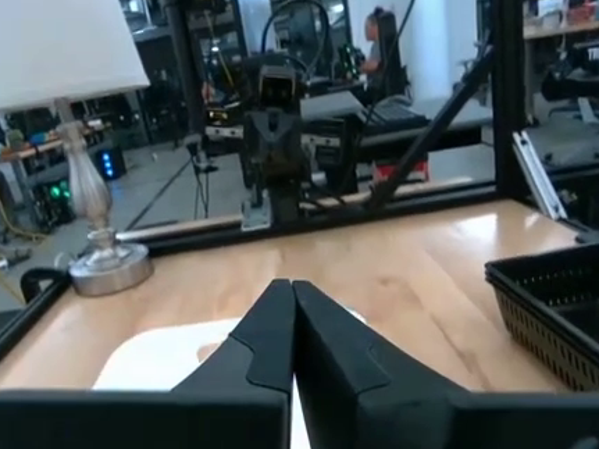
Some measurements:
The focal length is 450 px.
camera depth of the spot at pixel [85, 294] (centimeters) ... 63.7
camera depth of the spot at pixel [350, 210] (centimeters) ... 77.0
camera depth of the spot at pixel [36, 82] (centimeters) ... 49.0
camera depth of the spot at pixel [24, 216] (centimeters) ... 372.1
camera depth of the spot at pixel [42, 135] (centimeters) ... 390.5
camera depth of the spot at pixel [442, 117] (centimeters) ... 74.4
